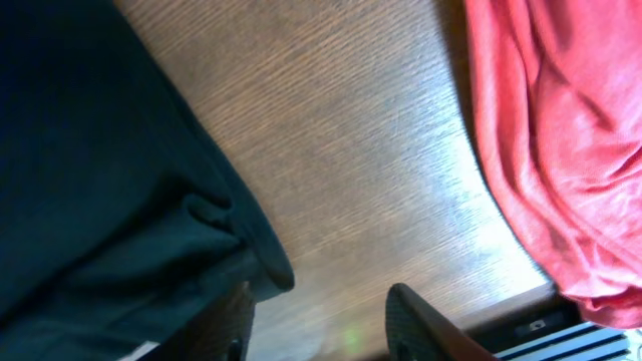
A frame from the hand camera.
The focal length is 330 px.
At what distance from the camera does the spot at pixel x=366, y=213 appear? Roughly is fine.
The depth is 20 centimeters.
I'd like to know how much farther the spot at pixel x=229, y=227 is than the spot at pixel x=348, y=99 from where the camera is. Roughly is fine.
By about 3 centimeters.
Which is farther out, the spot at pixel x=279, y=265 or the spot at pixel x=514, y=181?
The farther one is the spot at pixel x=279, y=265.
Depth estimate for the spot at pixel x=610, y=185, please. Roughly is fine.
About 17 centimeters.
Distance between the spot at pixel x=279, y=265 and the spot at pixel x=348, y=99 please
Roughly is fine.
Approximately 12 centimeters.
From this vantage point, how far off is the spot at pixel x=285, y=186? Roughly is fine.
Somewhere near 19 centimeters.
I'm wondering how far the spot at pixel x=514, y=181 is from the spot at pixel x=285, y=186. Roughly is fine.
It's about 13 centimeters.
